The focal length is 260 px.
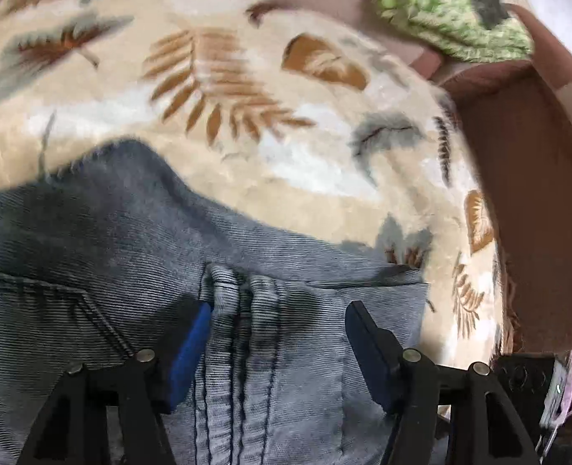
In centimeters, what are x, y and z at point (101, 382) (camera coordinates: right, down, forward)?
(-5.7, 4.7, 5.5)

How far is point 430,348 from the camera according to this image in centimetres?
21.0

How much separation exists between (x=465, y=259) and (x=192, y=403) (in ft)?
1.24

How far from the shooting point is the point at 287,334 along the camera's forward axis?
0.12 m

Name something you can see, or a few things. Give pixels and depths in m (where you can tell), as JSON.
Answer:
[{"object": "grey denim pants", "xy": [118, 269], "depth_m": 0.094}, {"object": "brown panel", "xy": [536, 212]}, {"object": "green patterned cloth", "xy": [449, 10]}]

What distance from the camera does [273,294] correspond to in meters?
0.13

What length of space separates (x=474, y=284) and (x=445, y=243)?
143 millimetres

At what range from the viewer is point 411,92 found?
38.8cm

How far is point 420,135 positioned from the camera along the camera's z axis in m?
0.33

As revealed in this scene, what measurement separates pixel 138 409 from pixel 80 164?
119 millimetres

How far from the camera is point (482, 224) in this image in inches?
14.85

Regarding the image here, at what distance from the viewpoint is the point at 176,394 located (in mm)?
62

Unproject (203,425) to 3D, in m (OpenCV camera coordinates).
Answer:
(-0.039, 0.093, 0.094)

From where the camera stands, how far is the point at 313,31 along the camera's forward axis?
292 millimetres

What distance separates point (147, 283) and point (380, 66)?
465 millimetres

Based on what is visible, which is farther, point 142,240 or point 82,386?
point 142,240

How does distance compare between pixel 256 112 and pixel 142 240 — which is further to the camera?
pixel 256 112

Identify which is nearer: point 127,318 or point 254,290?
point 127,318
